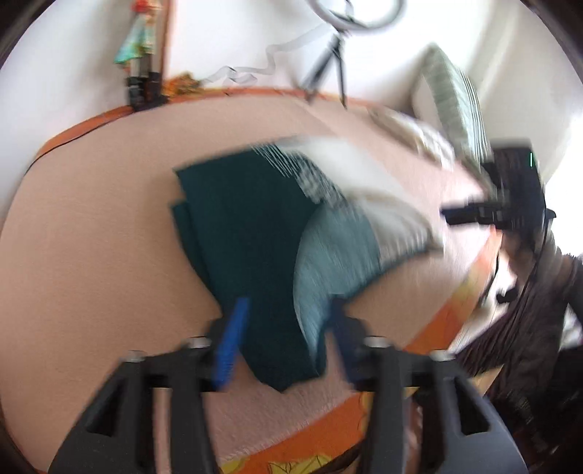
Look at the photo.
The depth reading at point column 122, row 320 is 118 mm.
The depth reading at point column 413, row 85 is 640 mm.
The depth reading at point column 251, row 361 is 124 mm.
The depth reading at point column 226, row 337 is 82 mm.
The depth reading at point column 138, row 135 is 247 mm.
